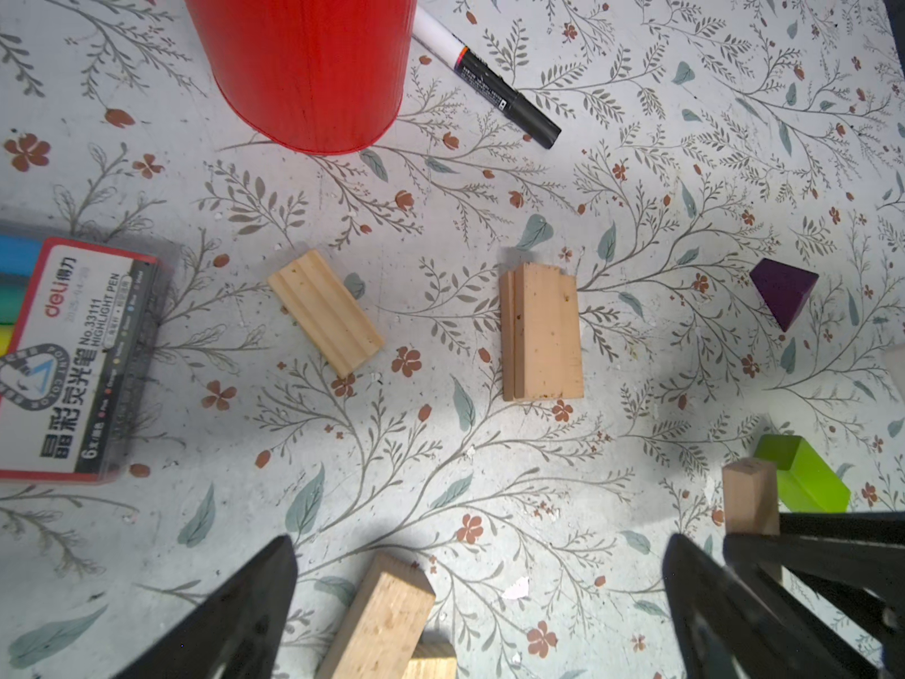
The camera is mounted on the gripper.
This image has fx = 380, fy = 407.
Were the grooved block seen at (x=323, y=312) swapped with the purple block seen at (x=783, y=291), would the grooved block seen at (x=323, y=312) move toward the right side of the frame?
yes
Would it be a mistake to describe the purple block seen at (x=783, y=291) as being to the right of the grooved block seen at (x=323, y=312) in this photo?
no
